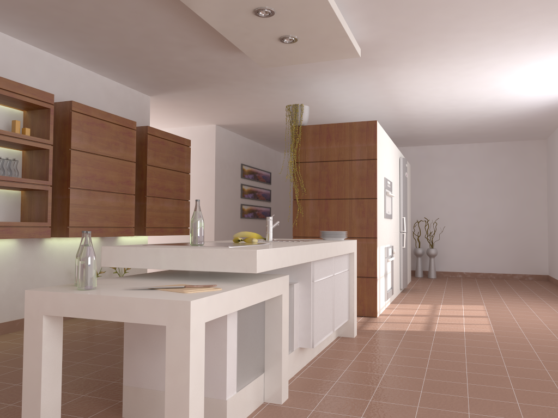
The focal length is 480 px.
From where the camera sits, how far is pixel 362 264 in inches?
194

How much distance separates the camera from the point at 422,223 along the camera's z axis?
365 inches

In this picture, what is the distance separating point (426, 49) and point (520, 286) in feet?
16.0

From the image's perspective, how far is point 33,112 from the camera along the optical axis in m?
4.07

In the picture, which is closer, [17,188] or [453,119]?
[17,188]

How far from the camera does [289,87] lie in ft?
18.0

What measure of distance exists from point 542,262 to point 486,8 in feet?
21.0

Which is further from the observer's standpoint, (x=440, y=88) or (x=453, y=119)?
(x=453, y=119)

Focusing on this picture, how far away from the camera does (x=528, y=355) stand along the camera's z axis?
3422 mm

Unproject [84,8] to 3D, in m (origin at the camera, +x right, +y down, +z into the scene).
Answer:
(-1.43, -1.47, 3.56)

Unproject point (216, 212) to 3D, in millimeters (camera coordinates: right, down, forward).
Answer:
(-971, 55, 7523)

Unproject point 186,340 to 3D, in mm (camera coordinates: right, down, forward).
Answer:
(-310, 441, 1621)

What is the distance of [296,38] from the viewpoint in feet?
12.2

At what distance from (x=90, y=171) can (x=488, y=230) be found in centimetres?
715

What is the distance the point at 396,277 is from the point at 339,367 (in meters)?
3.52

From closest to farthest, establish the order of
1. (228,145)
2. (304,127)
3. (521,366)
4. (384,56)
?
(521,366)
(384,56)
(304,127)
(228,145)

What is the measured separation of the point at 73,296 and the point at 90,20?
2.75 m

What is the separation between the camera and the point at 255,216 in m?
8.93

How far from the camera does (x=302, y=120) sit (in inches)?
203

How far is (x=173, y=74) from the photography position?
5.06m

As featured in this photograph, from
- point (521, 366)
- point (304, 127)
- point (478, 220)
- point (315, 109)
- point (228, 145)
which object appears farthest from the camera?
point (478, 220)

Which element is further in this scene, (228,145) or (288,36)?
(228,145)

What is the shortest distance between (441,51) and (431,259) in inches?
205
